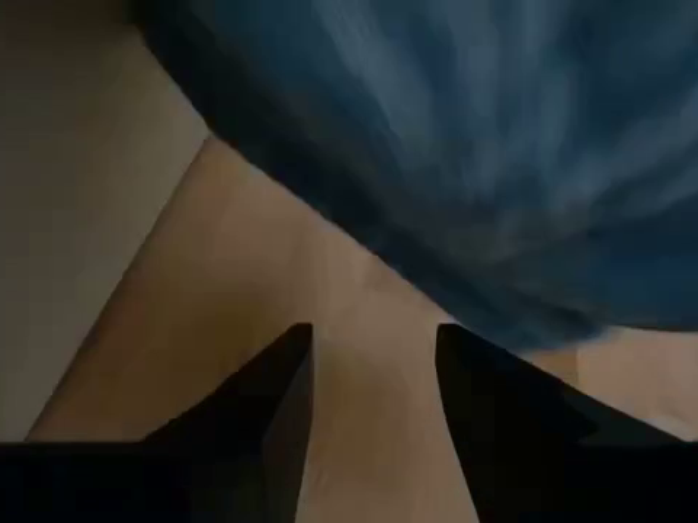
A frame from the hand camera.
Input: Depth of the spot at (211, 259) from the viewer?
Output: 21.9 centimetres
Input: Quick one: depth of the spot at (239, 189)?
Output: 25.3 centimetres
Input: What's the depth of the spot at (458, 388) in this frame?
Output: 9.2 centimetres
